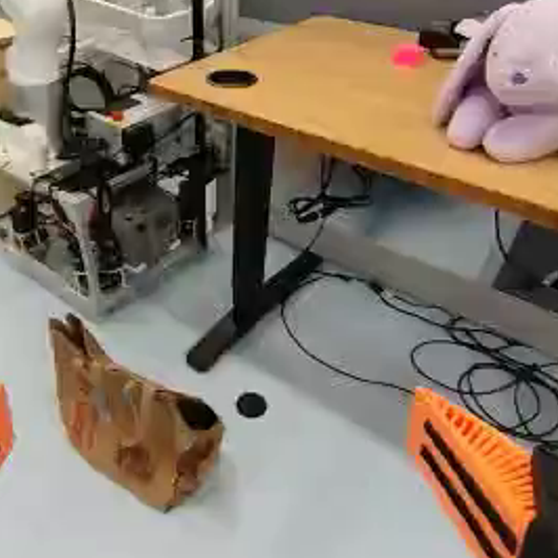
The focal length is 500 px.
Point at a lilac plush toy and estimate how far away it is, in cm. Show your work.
Position in the image: (540, 76)
Edges: (524, 1), (543, 157)
Span in the image = √((543 - 524)² + (157 - 1)²) = 157 px
True span ≈ 18.2 cm
Distance from the camera = focal length × true span / span in the image = 500 × 18.2 / 157 = 58.0 cm
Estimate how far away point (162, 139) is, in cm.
128.0
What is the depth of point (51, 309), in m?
1.43
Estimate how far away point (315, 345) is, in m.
1.34
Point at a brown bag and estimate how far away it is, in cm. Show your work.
Position in the image: (135, 428)
Edges: (55, 373), (206, 475)
Span in the image = √((206 - 55)² + (475 - 373)²) = 182 px
True span ≈ 35.6 cm
Distance from the camera = focal length × true span / span in the image = 500 × 35.6 / 182 = 97.8 cm
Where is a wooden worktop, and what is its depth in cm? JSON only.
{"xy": [345, 95], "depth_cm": 80.5}
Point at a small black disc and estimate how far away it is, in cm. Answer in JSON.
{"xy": [250, 405], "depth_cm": 119.6}
